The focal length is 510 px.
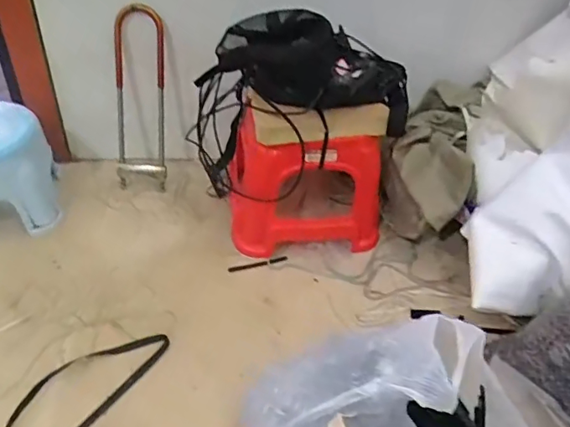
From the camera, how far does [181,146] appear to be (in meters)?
1.353

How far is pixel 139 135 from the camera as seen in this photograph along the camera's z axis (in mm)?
1244

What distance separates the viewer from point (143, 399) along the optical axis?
79.0 centimetres

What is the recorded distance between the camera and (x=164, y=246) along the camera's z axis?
1.080 meters

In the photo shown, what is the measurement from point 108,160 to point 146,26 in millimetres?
364

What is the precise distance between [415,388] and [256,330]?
1.343 ft

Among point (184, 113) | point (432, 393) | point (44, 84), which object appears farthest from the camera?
point (184, 113)

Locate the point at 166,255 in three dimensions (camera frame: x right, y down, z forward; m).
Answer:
(-0.248, 0.089, 1.058)

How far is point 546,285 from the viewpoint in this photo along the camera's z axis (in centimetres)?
95.3

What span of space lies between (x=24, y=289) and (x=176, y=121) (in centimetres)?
55.3

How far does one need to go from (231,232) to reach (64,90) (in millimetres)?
503

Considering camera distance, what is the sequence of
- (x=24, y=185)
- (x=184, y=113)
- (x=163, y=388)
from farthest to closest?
1. (x=184, y=113)
2. (x=24, y=185)
3. (x=163, y=388)

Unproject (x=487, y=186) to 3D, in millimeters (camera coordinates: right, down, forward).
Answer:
(428, -58, 1115)

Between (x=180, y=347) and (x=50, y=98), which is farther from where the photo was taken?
(x=50, y=98)

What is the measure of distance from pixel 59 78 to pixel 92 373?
66.8 centimetres

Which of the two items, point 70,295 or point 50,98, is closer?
point 70,295

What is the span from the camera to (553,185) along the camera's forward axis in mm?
1055

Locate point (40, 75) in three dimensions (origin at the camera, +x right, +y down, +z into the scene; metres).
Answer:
(-0.548, -0.310, 1.118)

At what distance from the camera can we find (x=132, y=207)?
1163mm

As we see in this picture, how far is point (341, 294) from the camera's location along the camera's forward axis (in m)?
0.996

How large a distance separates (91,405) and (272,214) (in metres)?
0.460

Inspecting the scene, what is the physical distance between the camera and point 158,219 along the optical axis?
1147 mm

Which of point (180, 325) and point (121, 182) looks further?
point (121, 182)
